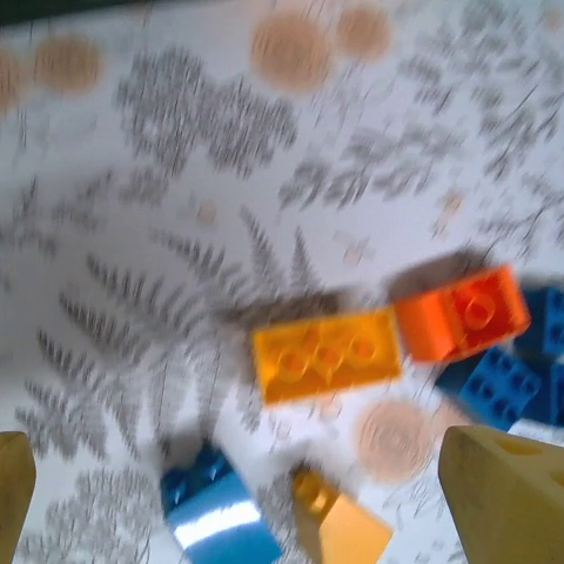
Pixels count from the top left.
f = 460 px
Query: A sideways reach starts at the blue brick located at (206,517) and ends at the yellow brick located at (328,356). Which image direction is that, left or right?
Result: Right.
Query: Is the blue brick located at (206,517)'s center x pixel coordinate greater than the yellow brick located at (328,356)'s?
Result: No.
